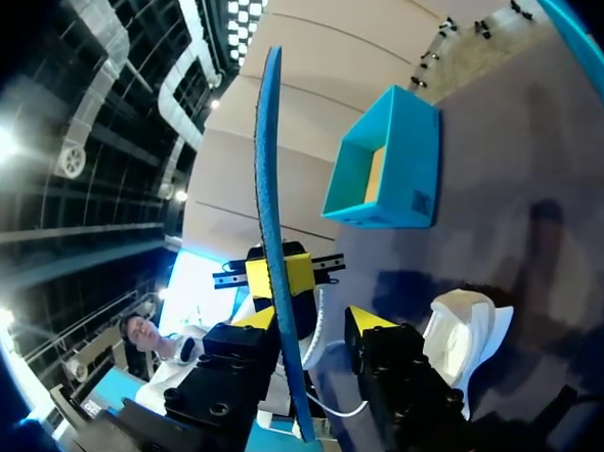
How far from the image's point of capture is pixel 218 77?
4.665 meters

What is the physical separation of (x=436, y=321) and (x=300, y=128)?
190.5cm

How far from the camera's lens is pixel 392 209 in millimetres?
364

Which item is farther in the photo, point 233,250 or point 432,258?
point 233,250

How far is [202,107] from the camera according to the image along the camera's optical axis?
16.324ft

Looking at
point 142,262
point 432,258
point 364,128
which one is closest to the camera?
point 432,258

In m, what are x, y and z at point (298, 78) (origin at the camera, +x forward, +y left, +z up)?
(1.846, 0.059, 1.522)

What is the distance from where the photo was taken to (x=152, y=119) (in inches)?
145.65

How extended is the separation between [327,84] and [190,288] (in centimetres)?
238.5

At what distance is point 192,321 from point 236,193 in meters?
1.211

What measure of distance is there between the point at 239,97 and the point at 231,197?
986 mm

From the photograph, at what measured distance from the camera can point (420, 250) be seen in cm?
39.9

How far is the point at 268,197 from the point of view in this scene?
9.2cm

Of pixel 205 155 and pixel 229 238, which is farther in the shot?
pixel 229 238

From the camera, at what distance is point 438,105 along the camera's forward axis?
40.5 cm

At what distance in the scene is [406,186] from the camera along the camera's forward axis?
1.208 feet

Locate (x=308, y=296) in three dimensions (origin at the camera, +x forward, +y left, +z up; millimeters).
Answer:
(229, -7, -77)

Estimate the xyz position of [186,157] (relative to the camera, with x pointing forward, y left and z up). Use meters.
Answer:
(5.454, 3.389, 1.982)

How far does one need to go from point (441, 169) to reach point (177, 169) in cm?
657.8

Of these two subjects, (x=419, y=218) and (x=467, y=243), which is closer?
(x=467, y=243)

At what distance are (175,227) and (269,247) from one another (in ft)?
21.782

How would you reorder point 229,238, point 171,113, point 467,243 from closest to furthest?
point 467,243 < point 229,238 < point 171,113

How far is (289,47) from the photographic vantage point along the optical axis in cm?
164.1
